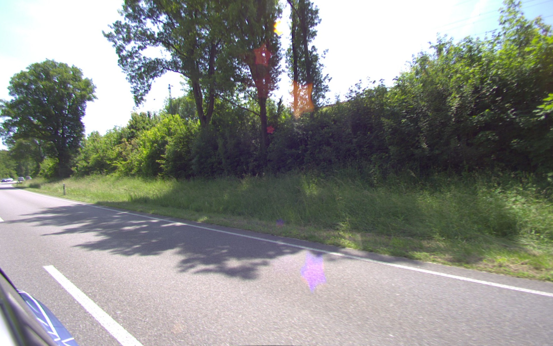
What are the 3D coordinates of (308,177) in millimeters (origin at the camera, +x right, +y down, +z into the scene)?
(1691, 250, 13346)

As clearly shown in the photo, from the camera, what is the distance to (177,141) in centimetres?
2452

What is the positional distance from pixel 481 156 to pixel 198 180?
1757cm

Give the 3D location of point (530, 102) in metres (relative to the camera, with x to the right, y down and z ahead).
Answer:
(8.31, -2.18, 9.27)

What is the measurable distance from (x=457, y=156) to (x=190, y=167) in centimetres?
1890

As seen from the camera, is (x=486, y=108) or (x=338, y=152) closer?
(x=486, y=108)

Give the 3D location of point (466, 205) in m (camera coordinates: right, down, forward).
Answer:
(5.17, 0.86, 7.65)

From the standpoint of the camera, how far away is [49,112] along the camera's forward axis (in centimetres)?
5400

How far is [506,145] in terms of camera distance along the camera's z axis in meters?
10.3

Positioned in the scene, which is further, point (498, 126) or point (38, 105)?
point (38, 105)

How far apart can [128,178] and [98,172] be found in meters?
12.4

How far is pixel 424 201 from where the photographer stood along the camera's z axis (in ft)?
26.6

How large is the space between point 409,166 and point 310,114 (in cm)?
608

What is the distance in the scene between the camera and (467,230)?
660 cm

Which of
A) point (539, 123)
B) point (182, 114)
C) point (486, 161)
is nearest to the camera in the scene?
point (539, 123)

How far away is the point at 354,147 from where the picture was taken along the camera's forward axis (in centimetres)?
1378

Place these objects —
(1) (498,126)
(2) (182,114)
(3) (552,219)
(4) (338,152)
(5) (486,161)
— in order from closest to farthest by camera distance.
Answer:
(3) (552,219), (5) (486,161), (1) (498,126), (4) (338,152), (2) (182,114)

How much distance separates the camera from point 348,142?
1401 cm

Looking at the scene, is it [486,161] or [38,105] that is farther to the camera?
[38,105]

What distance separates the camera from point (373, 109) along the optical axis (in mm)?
14561

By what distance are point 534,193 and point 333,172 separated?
7.23m

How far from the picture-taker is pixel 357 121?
545 inches

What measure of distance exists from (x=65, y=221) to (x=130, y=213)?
2497 millimetres
